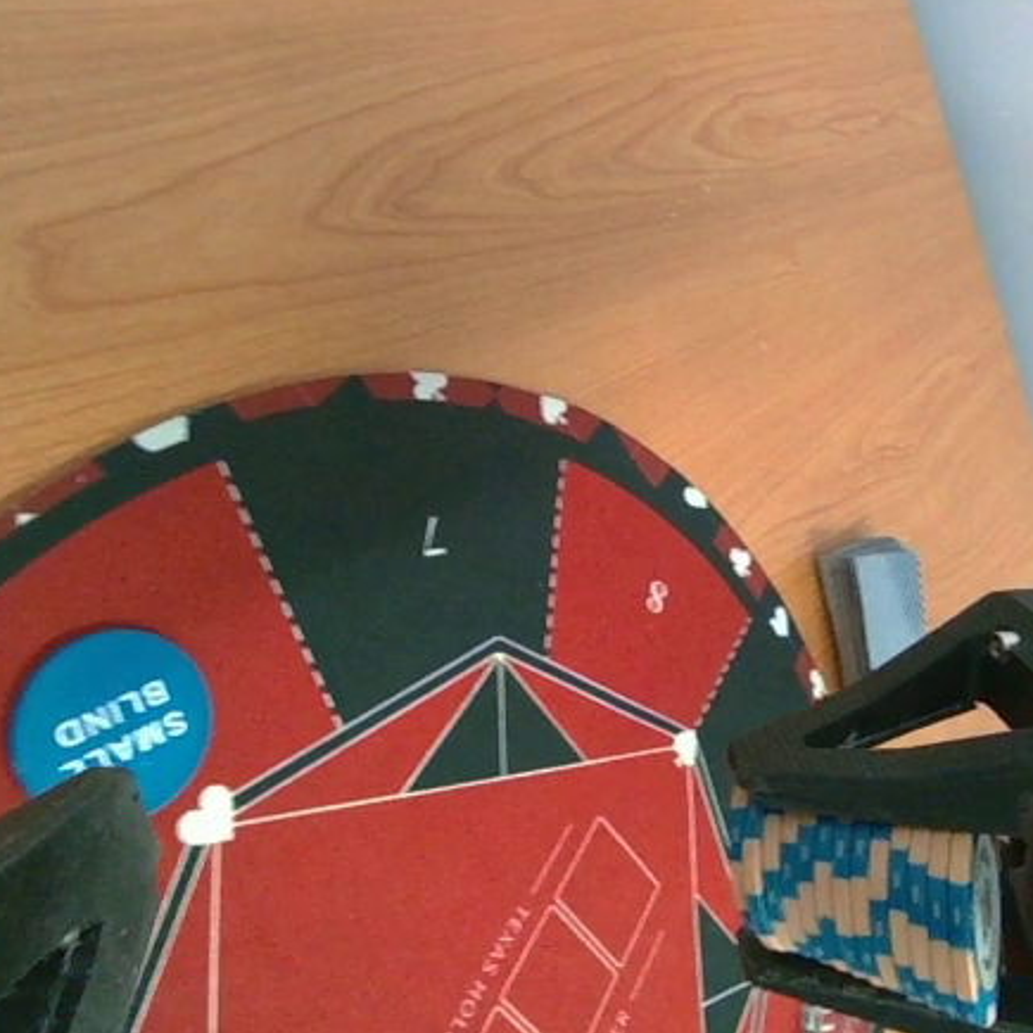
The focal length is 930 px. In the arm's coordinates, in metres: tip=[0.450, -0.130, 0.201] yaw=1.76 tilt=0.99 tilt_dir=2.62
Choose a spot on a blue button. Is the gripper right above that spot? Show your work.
Blue button: at (119, 696)
Where the gripper would land: (49, 767)
Offset right in the picture ≈ 0.015 m
Offset up in the picture ≈ 0.018 m
Picture right, in the arm's axes = (cos(yaw), sin(yaw)) = (cos(1.76), sin(1.76)) = (-0.188, 0.982)
Picture up, in the arm's axes = (-sin(yaw), cos(yaw)) = (-0.982, -0.188)
Move = offset right × picture right + offset up × picture up = 0.015 × (-0.188, 0.982) + 0.018 × (-0.982, -0.188) = (-0.020, 0.011) m
Goal = tip + move = (0.450, -0.130) + (-0.020, 0.011) = (0.430, -0.119) m
Distance to move = √((-0.020)² + 0.011²) = 0.023 m
Lined up (within 0.02 m)? 0.023 ≥ 0.02, so no
